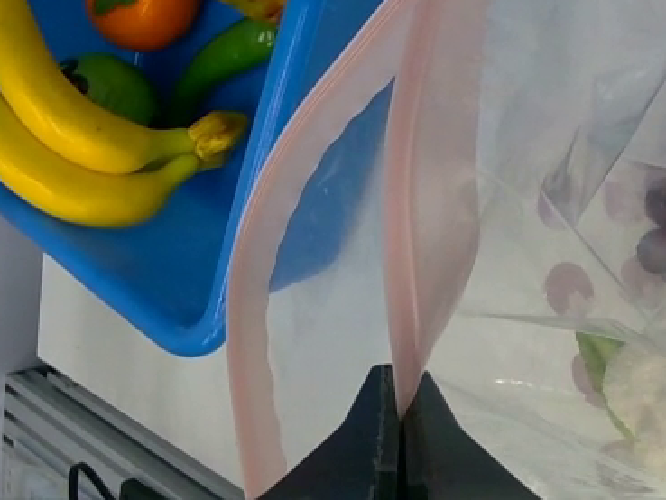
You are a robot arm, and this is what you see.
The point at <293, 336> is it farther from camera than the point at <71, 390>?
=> no
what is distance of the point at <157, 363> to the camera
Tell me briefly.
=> Somewhere near 60.2 cm.
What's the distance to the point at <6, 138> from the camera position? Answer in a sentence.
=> It's about 44.4 cm away.
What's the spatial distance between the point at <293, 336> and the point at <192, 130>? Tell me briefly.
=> Roughly 15.4 cm.
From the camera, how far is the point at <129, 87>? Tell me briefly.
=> Maybe 51.6 cm.
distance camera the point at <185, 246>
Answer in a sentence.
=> I'd estimate 46.2 cm.
